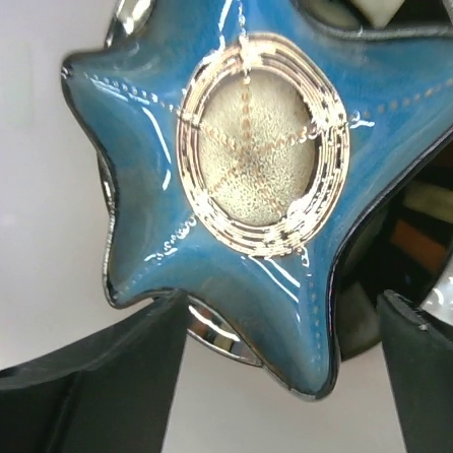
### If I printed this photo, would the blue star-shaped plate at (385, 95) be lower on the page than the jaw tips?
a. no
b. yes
a

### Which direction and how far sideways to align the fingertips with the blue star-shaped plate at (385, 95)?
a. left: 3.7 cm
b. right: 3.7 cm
b

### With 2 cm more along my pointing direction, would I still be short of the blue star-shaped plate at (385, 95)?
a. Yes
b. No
a

